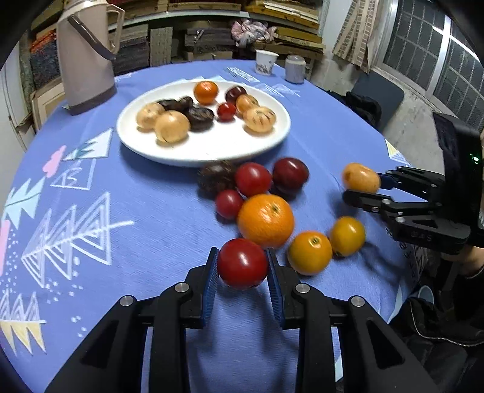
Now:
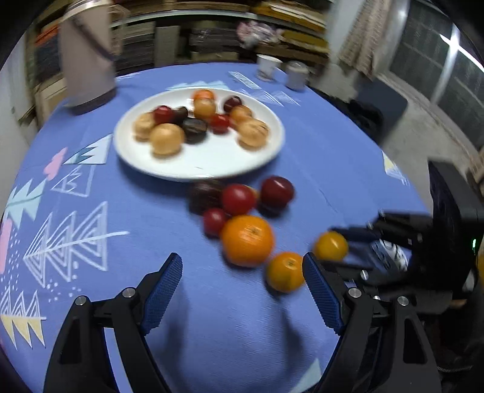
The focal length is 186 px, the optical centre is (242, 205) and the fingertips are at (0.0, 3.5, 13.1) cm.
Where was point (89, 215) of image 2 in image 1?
[90, 207]
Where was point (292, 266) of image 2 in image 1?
[317, 244]
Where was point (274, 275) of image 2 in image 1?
[299, 256]
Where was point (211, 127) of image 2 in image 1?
[217, 115]
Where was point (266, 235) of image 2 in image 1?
[287, 213]
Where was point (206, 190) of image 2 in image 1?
[219, 171]
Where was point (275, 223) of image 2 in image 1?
[292, 206]
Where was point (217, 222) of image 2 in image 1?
[232, 204]
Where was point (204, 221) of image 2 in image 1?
[216, 205]
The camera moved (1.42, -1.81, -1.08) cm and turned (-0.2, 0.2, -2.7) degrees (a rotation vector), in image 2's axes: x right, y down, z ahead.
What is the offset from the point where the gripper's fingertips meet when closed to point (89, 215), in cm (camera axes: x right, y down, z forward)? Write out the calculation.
Same point in image 1: (90, 207)
Lens distortion: too large to triangulate
Depth ~ 17.0 cm
Right of the camera ~ -18.8 cm
Down from the camera ~ 1.1 cm
Offset = (right, down, depth) - fingertips = (-18.8, 1.1, 17.0) - (0.0, 3.5, 13.1) = (-18.8, -2.4, 3.9) cm
Would closing now pinch that exact spot? no
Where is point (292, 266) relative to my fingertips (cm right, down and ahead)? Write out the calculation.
Same point in image 1: (317, 244)
Lens distortion: too large to triangulate
Depth ~ 14.1 cm
Right of the camera ~ 4.0 cm
Down from the camera ~ 4.9 cm
Offset = (right, down, depth) - fingertips = (4.0, 4.9, 14.1) - (0.0, 3.5, 13.1) = (4.0, 1.4, 1.0) cm
Would closing now pinch that exact spot? maybe
